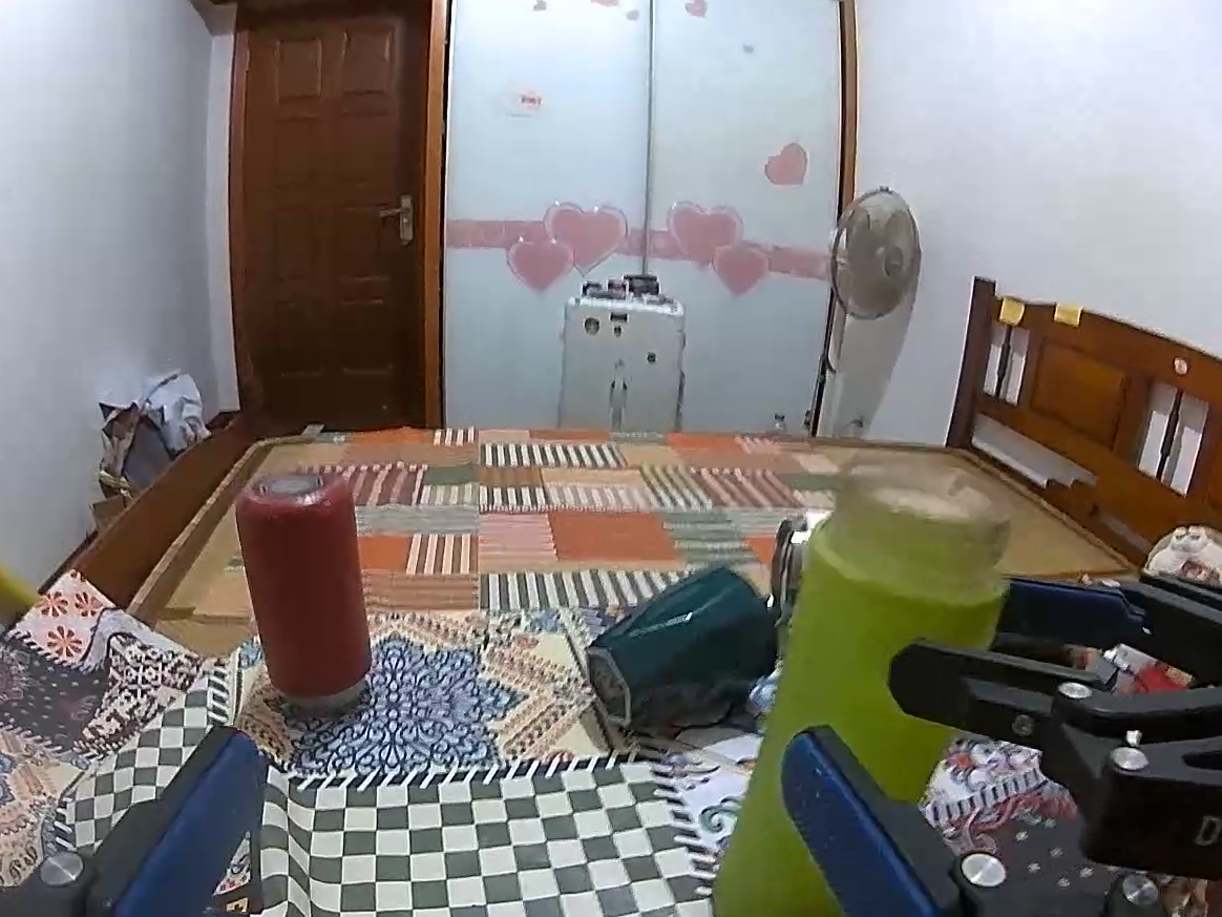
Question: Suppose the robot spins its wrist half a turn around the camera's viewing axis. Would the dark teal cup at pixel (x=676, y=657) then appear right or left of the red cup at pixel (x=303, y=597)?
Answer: left

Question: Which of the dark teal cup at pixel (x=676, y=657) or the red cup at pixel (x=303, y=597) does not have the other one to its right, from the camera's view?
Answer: the dark teal cup

